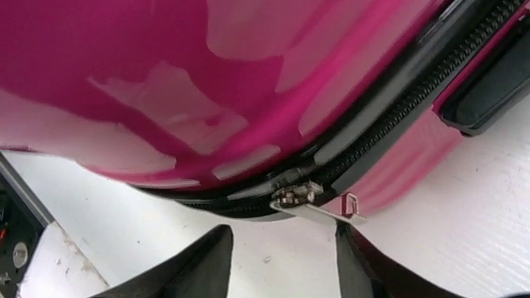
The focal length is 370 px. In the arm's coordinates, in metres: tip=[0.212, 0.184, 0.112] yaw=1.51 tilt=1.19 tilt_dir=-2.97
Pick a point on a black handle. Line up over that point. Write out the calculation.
Black handle: pixel (521, 62)
Where the gripper would land: (284, 231)
Error right in the image ≈ 0.090 m
Error up in the image ≈ 0.049 m
Image right, in the arm's axes = (cos(yaw), sin(yaw)) = (cos(1.51), sin(1.51)) = (0.061, 0.998)
Image up, in the arm's axes = (-sin(yaw), cos(yaw)) = (-0.998, 0.061)
Move = error right × image right + error up × image up = 0.090 × (0.061, 0.998) + 0.049 × (-0.998, 0.061) = (-0.043, 0.093) m
Goal = tip + move = (0.212, 0.184) + (-0.043, 0.093) = (0.169, 0.277) m
Length of the move = √((-0.043)² + 0.093²) = 0.102 m
Lined up to begin with (within 0.02 m)? 0.102 ≥ 0.02, so no
